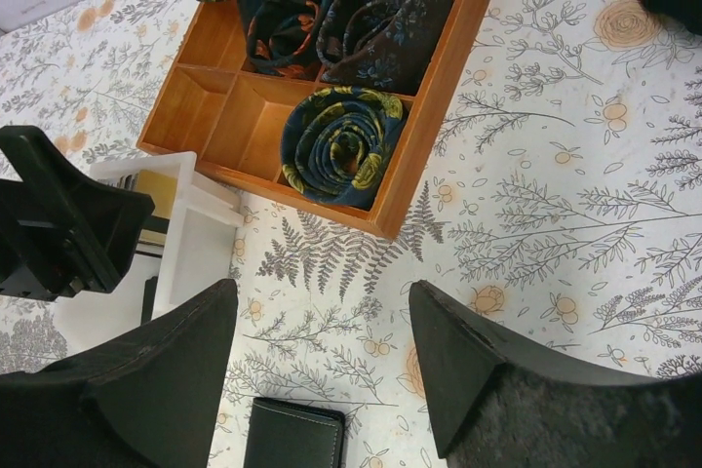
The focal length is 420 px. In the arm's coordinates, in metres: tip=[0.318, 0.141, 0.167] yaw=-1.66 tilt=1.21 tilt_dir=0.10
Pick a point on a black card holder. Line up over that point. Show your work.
Black card holder: at (295, 431)
Where the gripper would land: (429, 326)
Offset right in the picture: about -0.093 m
Offset up in the picture: about -0.070 m
Picture right, in the arm's axes = (cos(yaw), sin(yaw)) = (cos(-1.66), sin(-1.66)) = (-0.089, -0.996)
Picture up, in the arm's axes = (-sin(yaw), cos(yaw)) = (0.996, -0.089)
Move = offset right * picture right + offset up * picture up = -0.093 * (-0.089, -0.996) + (-0.070) * (0.996, -0.089) = (-0.061, 0.099) m
Target = tip + move = (0.318, 0.141) + (-0.061, 0.099) = (0.257, 0.240) m
Distance to move = sqrt((-0.061)^2 + 0.099^2) = 0.116 m
Lined up already (within 0.02 m)? 0.116 >= 0.02, so no
